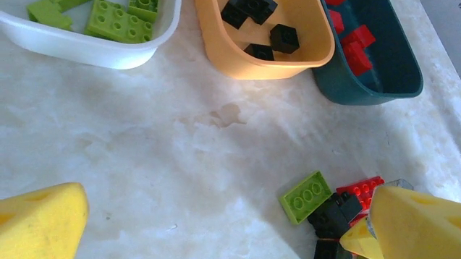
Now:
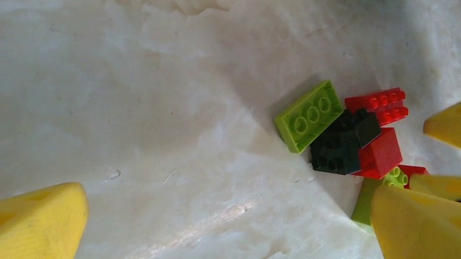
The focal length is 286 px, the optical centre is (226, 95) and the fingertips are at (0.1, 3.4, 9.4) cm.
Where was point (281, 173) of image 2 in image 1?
[285, 239]
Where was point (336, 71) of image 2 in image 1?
[326, 164]
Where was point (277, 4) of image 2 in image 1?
[279, 118]
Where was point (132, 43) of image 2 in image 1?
[188, 145]
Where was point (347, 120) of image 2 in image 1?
[335, 200]
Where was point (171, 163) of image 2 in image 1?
[208, 222]
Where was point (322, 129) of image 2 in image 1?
[315, 207]
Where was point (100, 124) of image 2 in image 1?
[168, 193]
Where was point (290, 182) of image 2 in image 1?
[293, 247]
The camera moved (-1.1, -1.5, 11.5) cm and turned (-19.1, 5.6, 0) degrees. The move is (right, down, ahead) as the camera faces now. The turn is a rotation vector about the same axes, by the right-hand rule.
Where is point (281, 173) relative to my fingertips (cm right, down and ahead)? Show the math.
Match in image 1: (285, 239)
Lens distortion: small
With the camera's turn undone = (285, 239) rotated by (19.1, -5.6, 0) degrees = (252, 132)
Disparity in y = 132 - 173 = -41 px
Pixels from centre = 132 - 95 = 37 px
Depth = (focal length × move down - pixels from centre × move ahead) / disparity = (286 × (-1.5) - 37 × 11.5) / (-41) = (-429 - 425.5) / (-41) = -854.5 / (-41) = 20.8 cm
Right of the camera = (x - centre x) × depth / focal length = (281 - 226) × 20.8 / 286 = 4.0 cm
Down from the camera = (y - centre y) × depth / focal length = (173 - 95) × 20.8 / 286 = 5.7 cm
From the fingertips = (right, down, depth) - fingertips = (4.0, 5.7, 20.8) - (0.1, 3.4, 9.4) = (3.9, 2.3, 11.4) cm
Between the fingers? no
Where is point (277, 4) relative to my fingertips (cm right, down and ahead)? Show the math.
Match in image 1: (279, 118)
Lens distortion: small
With the camera's turn undone = (279, 118) rotated by (19.1, -5.6, 0) degrees = (251, 21)
Disparity in x = 251 - 277 = -26 px
Pixels from centre = 251 - 226 = 25 px
Depth = (focal length × move right - pixels from centre × move ahead) / disparity = (286 × (-1.1) - 25 × 11.5) / (-26) = (-314.6 - 287.5) / (-26) = -602.1 / (-26) = 23.2 cm
Right of the camera = (x - centre x) × depth / focal length = (277 - 226) × 23.2 / 286 = 4.1 cm
Down from the camera = (y - centre y) × depth / focal length = (4 - 95) × 23.2 / 286 = -7.4 cm
From the fingertips = (right, down, depth) - fingertips = (4.1, -7.4, 23.2) - (0.1, 3.4, 9.4) = (4.0, -10.8, 13.8) cm
Between the fingers? no
